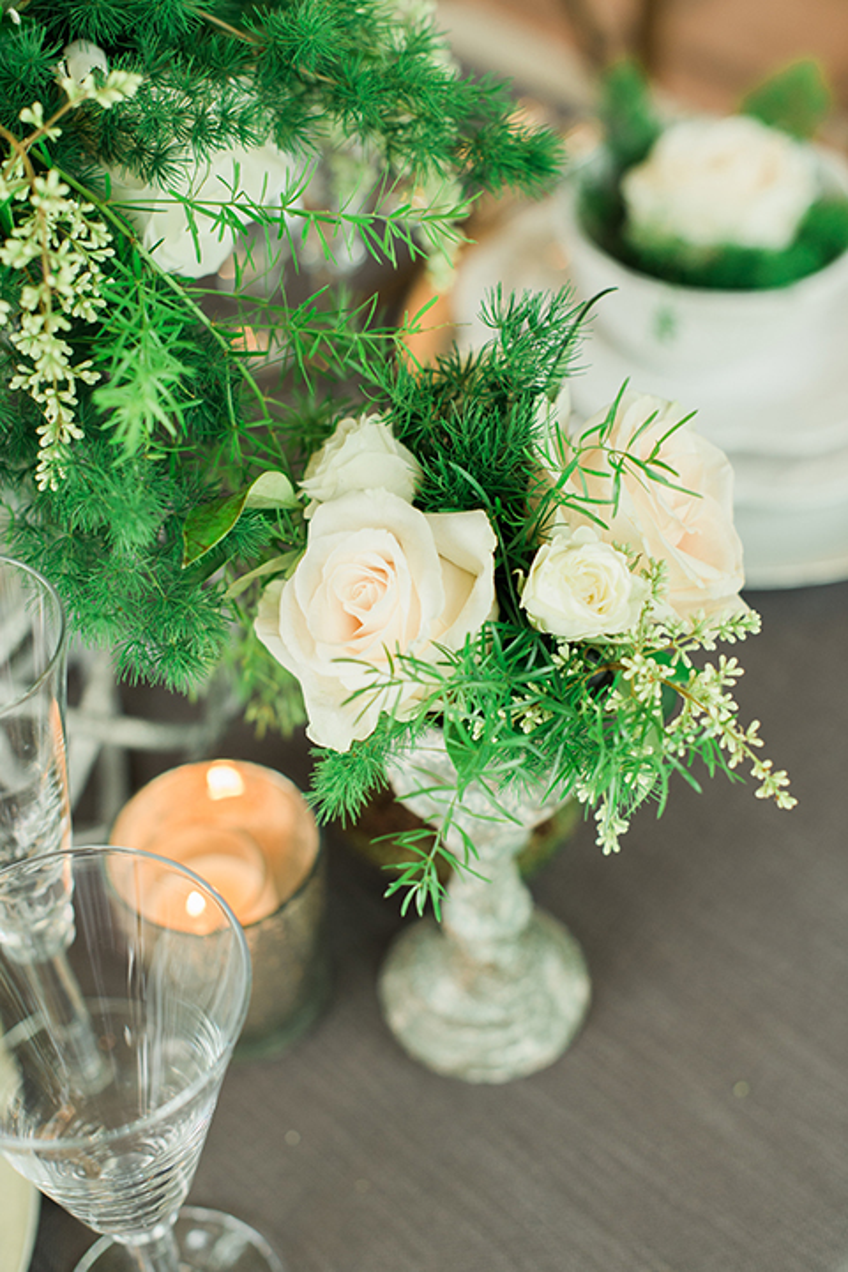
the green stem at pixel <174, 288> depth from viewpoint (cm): 41.6
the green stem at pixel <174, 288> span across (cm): 0.3
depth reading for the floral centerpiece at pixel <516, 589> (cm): 43.7
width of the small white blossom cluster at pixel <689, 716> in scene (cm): 5.8
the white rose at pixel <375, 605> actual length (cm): 6.9
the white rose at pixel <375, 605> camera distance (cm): 39.7
